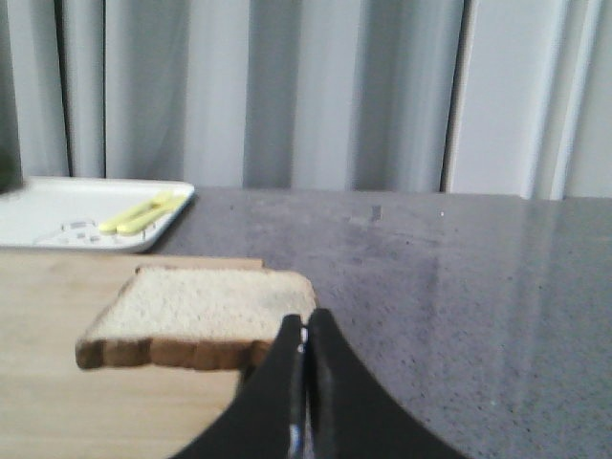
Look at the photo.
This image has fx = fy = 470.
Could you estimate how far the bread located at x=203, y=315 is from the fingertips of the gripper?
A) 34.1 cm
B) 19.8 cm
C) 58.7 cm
B)
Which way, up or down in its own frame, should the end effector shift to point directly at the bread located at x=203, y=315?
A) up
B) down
B)
